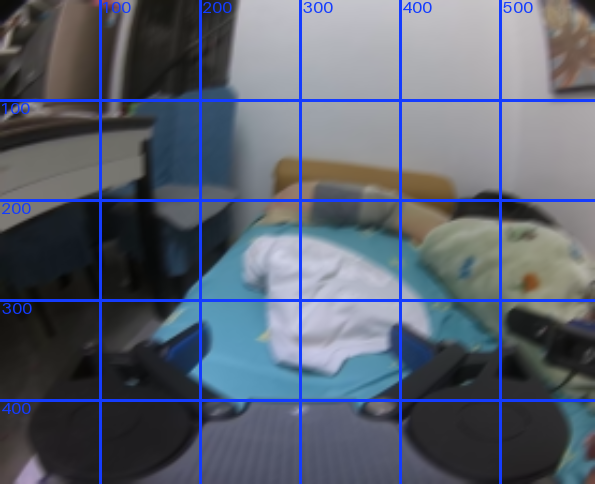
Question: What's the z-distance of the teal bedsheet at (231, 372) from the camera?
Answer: 0.350m.

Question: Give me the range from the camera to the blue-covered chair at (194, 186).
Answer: 1.191m.

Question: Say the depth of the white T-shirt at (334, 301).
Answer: 0.442m.

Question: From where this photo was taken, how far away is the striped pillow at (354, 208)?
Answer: 0.918m.

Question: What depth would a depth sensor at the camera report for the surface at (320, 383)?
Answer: 0.347m.

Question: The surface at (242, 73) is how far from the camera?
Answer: 1.196m.

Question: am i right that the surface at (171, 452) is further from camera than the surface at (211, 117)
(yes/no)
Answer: No.

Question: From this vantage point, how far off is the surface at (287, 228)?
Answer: 0.867m.

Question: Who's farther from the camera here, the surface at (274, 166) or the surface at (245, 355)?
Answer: The surface at (274, 166).

